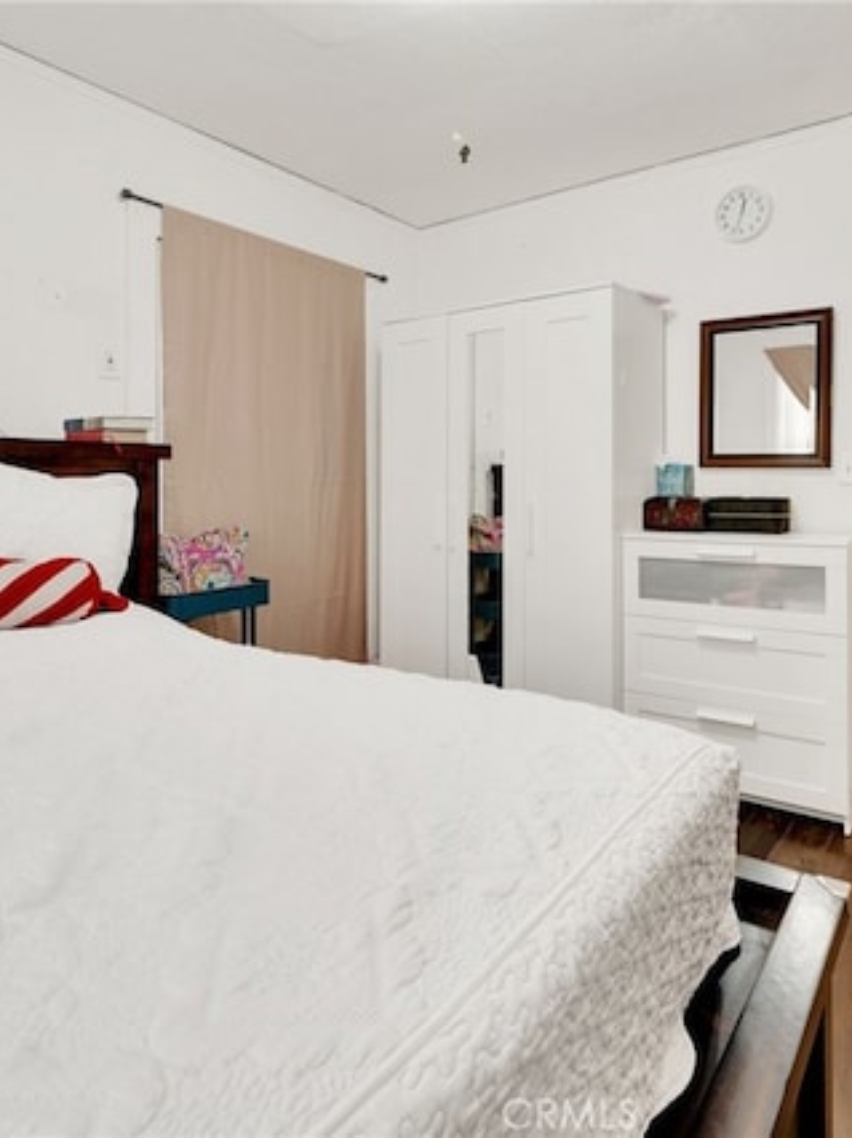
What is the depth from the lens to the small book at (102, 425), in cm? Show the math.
Edges: (62, 426), (153, 426)
True span across the view ≈ 29.5 cm
Span in pixels = 153 - 62 = 91 px
Focal length ≈ 790 px
Depth = focal length · true span / span in pixels = 790 · 29.5 / 91 = 256.1 cm
